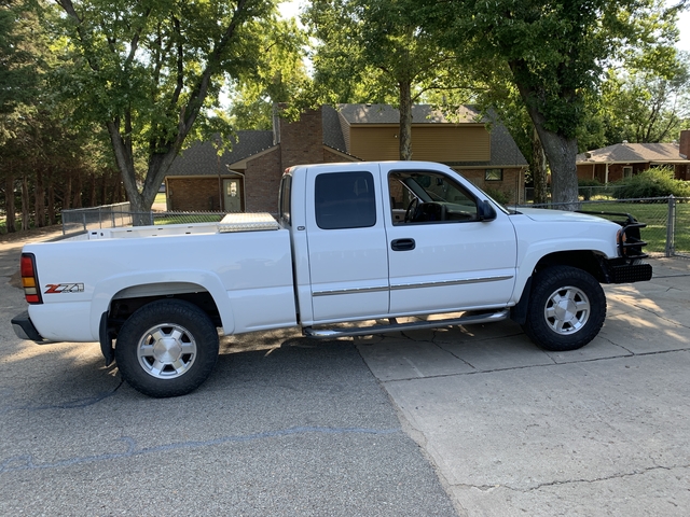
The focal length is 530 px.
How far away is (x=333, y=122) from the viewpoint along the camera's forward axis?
31797mm

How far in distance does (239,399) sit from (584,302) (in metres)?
3.71

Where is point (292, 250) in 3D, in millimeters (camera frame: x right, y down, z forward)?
(-492, -76, 5016)

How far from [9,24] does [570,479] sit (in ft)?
55.3

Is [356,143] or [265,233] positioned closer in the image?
[265,233]

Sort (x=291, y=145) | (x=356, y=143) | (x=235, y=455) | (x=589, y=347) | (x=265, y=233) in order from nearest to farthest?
(x=235, y=455), (x=265, y=233), (x=589, y=347), (x=291, y=145), (x=356, y=143)

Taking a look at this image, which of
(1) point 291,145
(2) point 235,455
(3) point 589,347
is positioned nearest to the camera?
(2) point 235,455

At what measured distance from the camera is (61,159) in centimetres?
2253

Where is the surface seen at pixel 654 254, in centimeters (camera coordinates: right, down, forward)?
(697, -8, 1199)

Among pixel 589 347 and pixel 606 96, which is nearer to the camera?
pixel 589 347

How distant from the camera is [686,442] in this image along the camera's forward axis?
12.4 ft

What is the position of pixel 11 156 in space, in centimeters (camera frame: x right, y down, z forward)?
(-1227, -375, 1962)

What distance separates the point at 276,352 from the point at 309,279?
1442 millimetres

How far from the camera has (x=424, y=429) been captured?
409 centimetres

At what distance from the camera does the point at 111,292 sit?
464 centimetres

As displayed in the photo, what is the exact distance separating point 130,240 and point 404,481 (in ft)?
9.97

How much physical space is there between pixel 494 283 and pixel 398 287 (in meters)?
1.02

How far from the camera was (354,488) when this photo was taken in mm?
3320

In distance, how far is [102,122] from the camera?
1345 cm

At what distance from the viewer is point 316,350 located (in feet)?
19.9

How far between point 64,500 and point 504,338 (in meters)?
4.72

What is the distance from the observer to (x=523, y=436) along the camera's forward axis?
12.9 feet

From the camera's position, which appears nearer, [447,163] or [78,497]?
[78,497]
